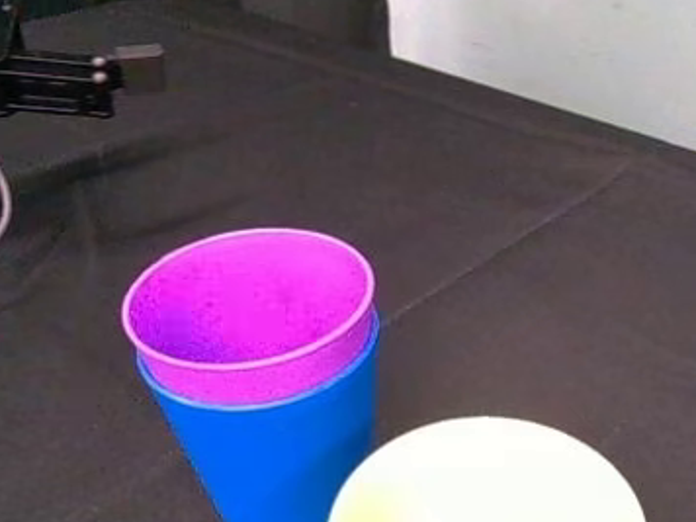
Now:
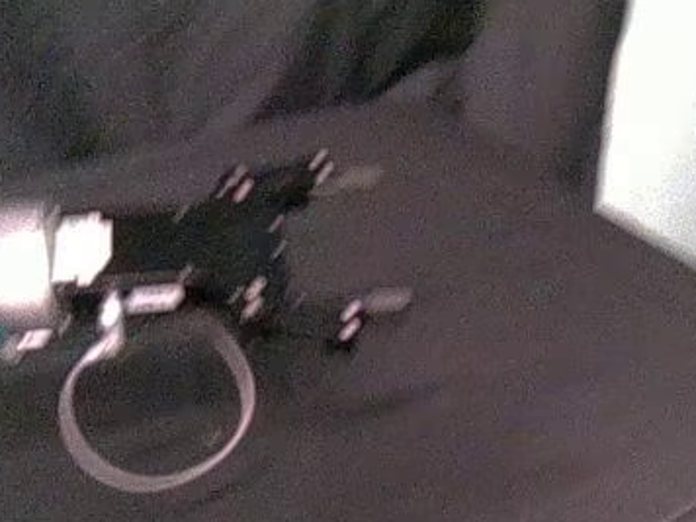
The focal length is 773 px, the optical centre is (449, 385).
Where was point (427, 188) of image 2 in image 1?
[204, 57]
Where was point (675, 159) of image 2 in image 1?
[465, 39]
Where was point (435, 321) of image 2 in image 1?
[221, 154]
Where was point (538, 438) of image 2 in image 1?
[337, 226]
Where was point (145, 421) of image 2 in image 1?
out of view
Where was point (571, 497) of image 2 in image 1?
[375, 264]
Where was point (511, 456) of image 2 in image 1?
hidden
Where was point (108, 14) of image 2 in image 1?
out of view
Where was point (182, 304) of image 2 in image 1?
out of view
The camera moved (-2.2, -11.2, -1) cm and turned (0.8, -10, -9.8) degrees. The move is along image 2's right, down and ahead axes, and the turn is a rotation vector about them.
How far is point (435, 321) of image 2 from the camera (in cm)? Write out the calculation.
Match in image 1: (221, 154)
Lens distortion: small
With the camera's turn undone = (221, 154) rotated by (-0.8, 10, 9.8) degrees = (402, 150)
Parallax in y = 150 - 321 = -171 px
Pixels from centre = 150 - 385 = -235 px
Depth = (focal length * move down - pixels from centre * move ahead) / parallax = (773 * (-11.2) - (-235) * (-1)) / (-171) = (-8657.6 - 235) / (-171) = -8892.6 / (-171) = 52.0 cm
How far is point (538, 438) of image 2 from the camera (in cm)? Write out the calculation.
Match in image 1: (337, 226)
Lens distortion: small
With the camera's turn undone = (337, 226) rotated by (-0.8, 10, 9.8) degrees = (500, 233)
Parallax in y = 233 - 438 = -205 px
Pixels from centre = 233 - 385 = -152 px
Depth = (focal length * move down - pixels from centre * move ahead) / parallax = (773 * (-11.2) - (-152) * (-1)) / (-205) = (-8657.6 - 152) / (-205) = -8809.6 / (-205) = 43.0 cm
